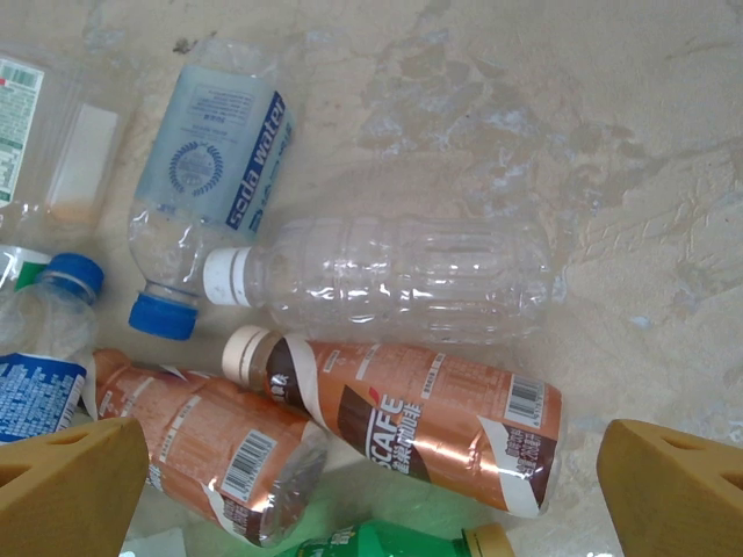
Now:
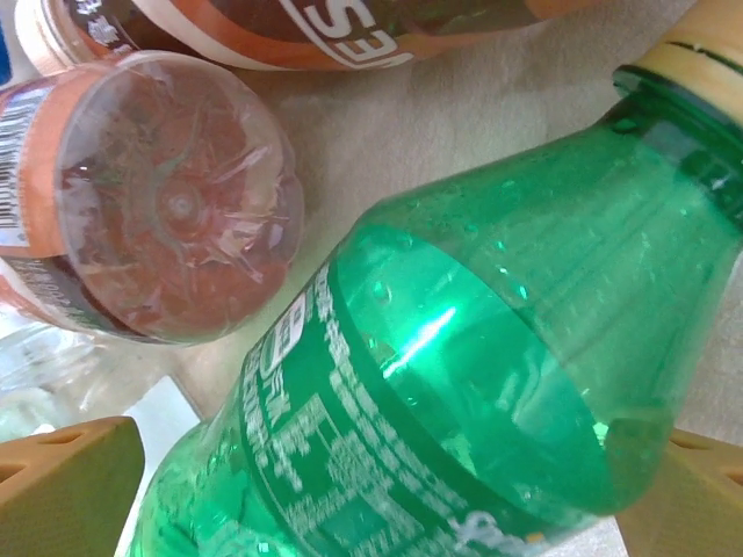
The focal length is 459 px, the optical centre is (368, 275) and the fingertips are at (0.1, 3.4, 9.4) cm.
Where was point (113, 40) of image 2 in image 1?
[280, 394]
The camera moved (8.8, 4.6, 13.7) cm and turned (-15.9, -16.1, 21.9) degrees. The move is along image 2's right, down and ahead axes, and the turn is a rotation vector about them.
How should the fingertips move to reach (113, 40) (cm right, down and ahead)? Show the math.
Same point in image 1: (280, 394)
Lens distortion: small
Without the rotation = (280, 394) rotated by (15.9, 16.1, -21.9) degrees = (434, 265)
Shift in x = 434 − 113 = 321 px
Pixels from centre = 434 − 368 = 66 px
Depth = (focal length × move right − pixels from centre × move ahead) ÷ shift = (459 × 8.8 − 66 × 13.7) ÷ 321 = (4039.2 − 904.2) ÷ 321 = 3135 ÷ 321 = 9.8 cm
Right of the camera = (x − centre x) × depth ÷ focal length = (113 − 368) × 9.8 ÷ 459 = -5.4 cm
Down from the camera = (y − centre y) × depth ÷ focal length = (40 − 275) × 9.8 ÷ 459 = -5.0 cm
From the fingertips = (right, down, depth) − fingertips = (-5.4, -5.0, 9.8) − (0.1, 3.4, 9.4) = (-5.5, -8.4, 0.4) cm
Between the fingers? no
